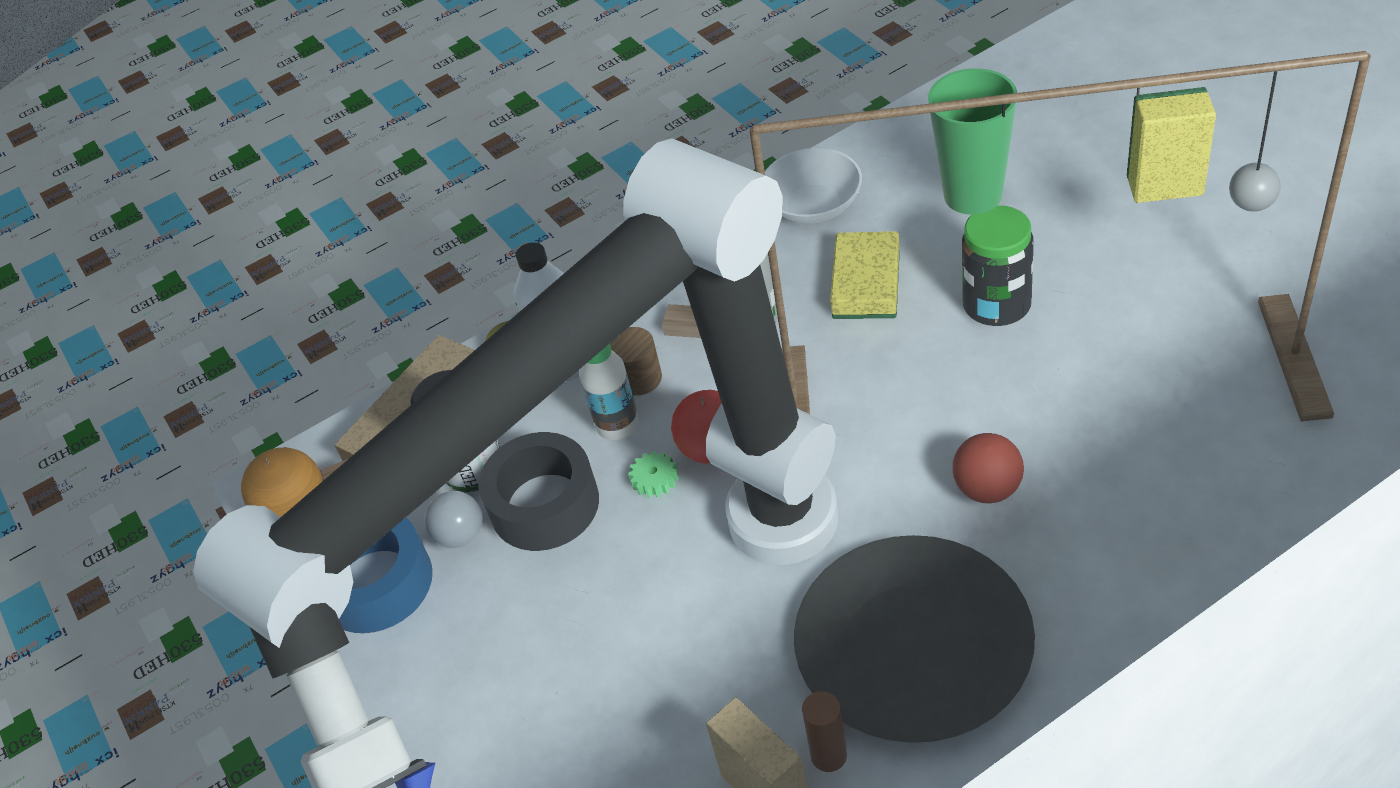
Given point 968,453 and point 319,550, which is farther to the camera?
point 968,453

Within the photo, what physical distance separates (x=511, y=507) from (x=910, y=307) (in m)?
0.485

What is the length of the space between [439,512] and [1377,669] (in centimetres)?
83.6

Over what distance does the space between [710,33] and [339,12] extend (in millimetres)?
974

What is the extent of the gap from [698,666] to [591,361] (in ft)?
1.044

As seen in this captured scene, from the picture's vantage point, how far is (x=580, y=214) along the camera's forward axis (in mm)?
3095

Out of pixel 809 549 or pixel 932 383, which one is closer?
pixel 809 549

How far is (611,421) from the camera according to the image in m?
1.518

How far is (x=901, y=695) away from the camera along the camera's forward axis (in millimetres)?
1300

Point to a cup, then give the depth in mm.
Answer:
(972, 143), 1263 mm

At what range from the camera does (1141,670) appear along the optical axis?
2.941 ft

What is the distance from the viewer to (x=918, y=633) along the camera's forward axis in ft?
4.390

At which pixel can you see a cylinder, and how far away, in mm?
(824, 731), 1213 mm

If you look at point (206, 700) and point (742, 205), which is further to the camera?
point (206, 700)

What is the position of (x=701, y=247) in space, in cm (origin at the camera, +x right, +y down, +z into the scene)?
(0.1, -10.5, 106.8)

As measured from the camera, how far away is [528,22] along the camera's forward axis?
3572mm

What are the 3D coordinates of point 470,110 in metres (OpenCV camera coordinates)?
(-0.521, -0.644, 3.380)

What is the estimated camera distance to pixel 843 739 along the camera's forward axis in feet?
4.089

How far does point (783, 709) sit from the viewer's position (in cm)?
131.3
